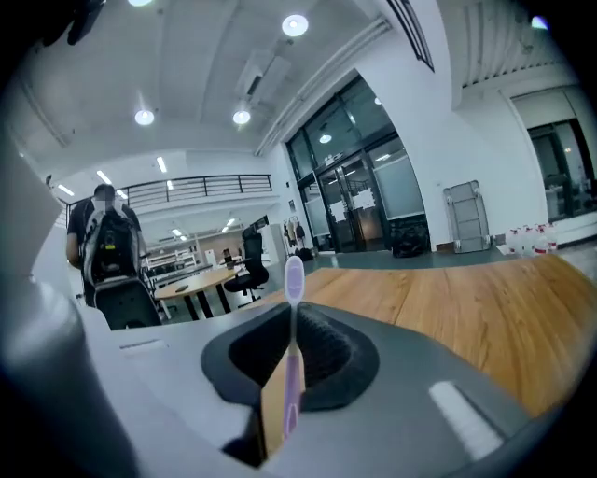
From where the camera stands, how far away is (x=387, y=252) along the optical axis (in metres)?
2.65

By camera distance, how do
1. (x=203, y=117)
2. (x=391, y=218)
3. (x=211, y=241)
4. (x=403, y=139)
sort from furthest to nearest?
(x=211, y=241) → (x=203, y=117) → (x=391, y=218) → (x=403, y=139)

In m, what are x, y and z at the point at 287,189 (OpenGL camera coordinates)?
(-0.356, 1.549, -4.509)

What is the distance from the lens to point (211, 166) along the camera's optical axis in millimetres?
3988

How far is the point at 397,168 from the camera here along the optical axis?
2288 mm

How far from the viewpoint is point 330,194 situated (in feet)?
11.97

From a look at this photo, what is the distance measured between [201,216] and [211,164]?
176.6 centimetres

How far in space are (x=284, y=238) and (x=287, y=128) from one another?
366.0cm

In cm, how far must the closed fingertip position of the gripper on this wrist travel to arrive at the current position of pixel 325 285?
45.4

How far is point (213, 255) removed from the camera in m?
4.87

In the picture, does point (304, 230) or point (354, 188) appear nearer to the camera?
point (354, 188)

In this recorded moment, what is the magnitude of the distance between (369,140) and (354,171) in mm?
774

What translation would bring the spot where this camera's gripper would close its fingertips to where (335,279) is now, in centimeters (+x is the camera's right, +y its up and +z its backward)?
(15.7, -12.5, -44.7)

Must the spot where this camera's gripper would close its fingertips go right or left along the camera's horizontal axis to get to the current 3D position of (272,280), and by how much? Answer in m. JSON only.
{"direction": "left", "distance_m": 0.556}

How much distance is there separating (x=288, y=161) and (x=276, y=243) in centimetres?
280.3

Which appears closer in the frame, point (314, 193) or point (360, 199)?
point (360, 199)

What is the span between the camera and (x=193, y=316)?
1.23 meters

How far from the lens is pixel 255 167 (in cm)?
484.6

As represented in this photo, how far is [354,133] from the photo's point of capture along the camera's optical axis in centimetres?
275.9

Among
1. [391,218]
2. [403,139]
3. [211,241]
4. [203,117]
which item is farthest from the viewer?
[211,241]

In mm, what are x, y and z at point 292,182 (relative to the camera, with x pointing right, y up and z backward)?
(-198, 1727, -4384)

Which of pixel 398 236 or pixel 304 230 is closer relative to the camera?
pixel 398 236

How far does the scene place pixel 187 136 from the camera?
10.784ft

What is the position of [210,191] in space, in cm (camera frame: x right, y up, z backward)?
(-275.7, 138.3, -389.5)

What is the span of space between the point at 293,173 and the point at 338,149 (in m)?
1.70

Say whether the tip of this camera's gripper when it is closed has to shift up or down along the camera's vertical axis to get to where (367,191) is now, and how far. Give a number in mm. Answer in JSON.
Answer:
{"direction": "up", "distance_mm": 1039}

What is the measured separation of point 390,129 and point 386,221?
1.90m
